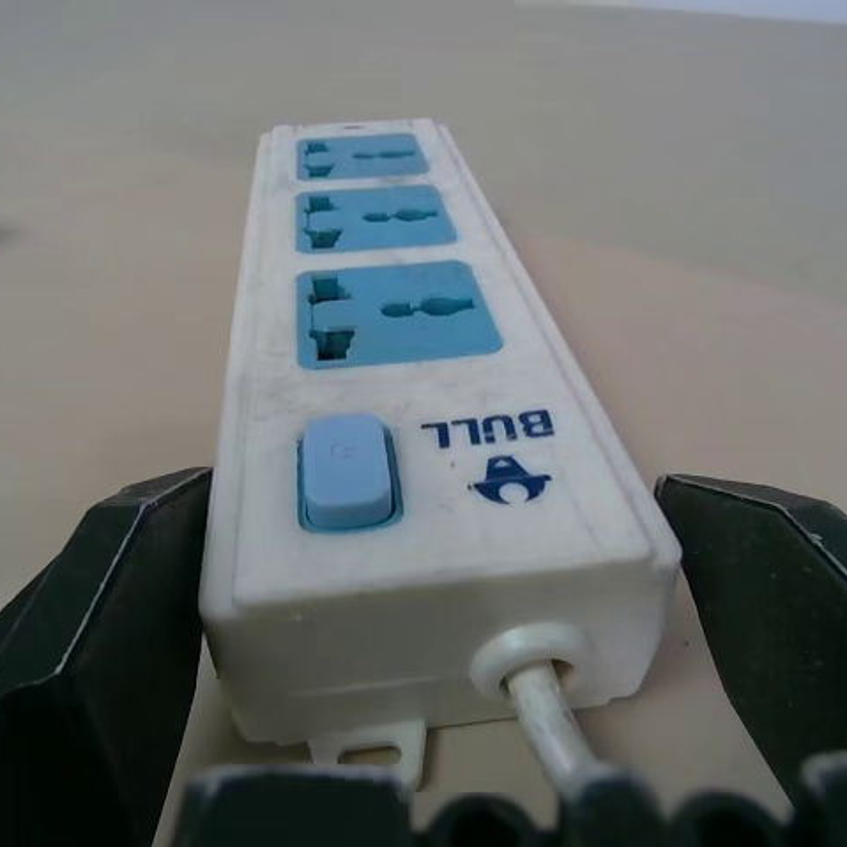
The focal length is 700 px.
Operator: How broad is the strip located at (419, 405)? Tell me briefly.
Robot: 5.8 cm, roughly.
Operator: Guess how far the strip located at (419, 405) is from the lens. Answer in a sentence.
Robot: I'd estimate 10.1 cm.
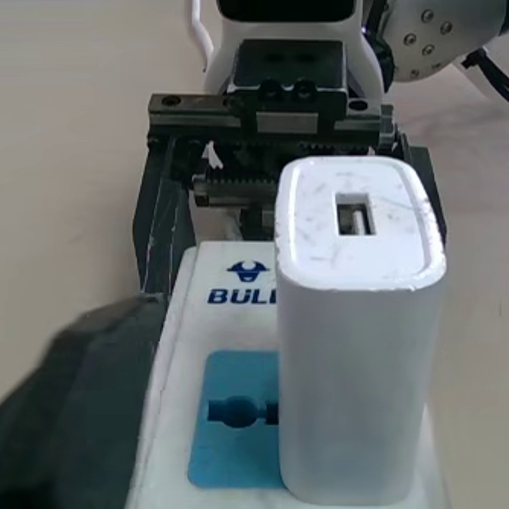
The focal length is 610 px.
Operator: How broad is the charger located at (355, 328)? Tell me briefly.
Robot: 2.1 cm, roughly.
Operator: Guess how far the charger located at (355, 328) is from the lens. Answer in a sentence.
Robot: I'd estimate 8.1 cm.
